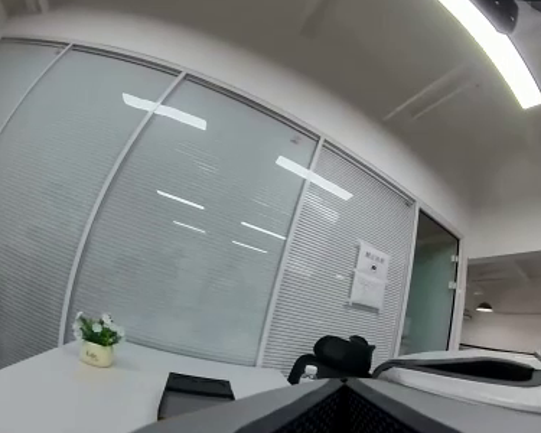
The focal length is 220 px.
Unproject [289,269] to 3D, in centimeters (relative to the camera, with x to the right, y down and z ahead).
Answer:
(11.0, 32.9, 135.5)

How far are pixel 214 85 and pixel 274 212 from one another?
41.40 inches

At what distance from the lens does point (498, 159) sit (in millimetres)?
2007

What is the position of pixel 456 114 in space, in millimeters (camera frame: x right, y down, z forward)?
(2135, -1428, 2027)

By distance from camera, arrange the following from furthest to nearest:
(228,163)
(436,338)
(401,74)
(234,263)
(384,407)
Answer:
(401,74)
(436,338)
(228,163)
(234,263)
(384,407)

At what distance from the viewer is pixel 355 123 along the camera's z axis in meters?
1.90

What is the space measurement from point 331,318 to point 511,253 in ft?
7.18

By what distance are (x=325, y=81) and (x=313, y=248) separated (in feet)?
5.29

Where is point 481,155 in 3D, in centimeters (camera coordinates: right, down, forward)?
(282.4, -108.0, 218.0)

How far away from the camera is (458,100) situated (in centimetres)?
188.2

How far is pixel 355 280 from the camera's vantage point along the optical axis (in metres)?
1.43

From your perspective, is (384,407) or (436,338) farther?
(436,338)

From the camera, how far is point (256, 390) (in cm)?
75.6

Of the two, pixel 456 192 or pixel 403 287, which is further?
pixel 456 192

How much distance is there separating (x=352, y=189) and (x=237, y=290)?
3.771 ft

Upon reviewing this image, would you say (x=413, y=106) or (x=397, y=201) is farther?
(x=413, y=106)

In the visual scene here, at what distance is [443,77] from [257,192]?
6.217 feet

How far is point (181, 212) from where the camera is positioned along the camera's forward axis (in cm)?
131.2

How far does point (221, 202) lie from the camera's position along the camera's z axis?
1.39 m

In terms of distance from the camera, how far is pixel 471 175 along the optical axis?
7.662 feet

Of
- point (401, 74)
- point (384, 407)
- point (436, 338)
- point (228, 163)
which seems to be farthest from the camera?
point (401, 74)

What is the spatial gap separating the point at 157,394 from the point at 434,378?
0.84 meters

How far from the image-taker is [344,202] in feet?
5.31
